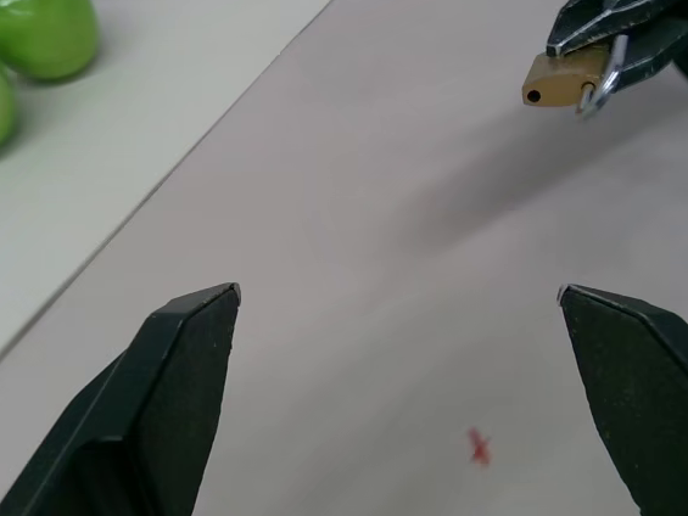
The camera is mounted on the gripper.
Query: How far is the surface at <446, 229> located from the surface at <602, 403>?
Result: 0.159 metres
Query: Would you say the surface at <677, 498> or the surface at <55, 21> is farther from the camera?
Result: the surface at <55, 21>
Query: I want the depth gap: how far behind the surface at <161, 355> is the surface at <425, 207>?
Result: 0.179 metres
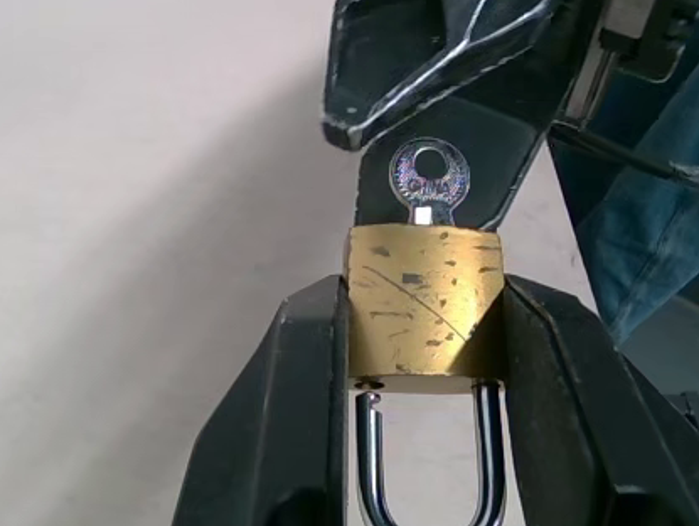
Query: How far is the small silvery key at <425, 176> located from the surface at <233, 297>?
Result: 0.136 metres
Query: Would you say the small silvery key at <425, 176> or the surface at <103, 150> is farther from the camera?
Result: the surface at <103, 150>
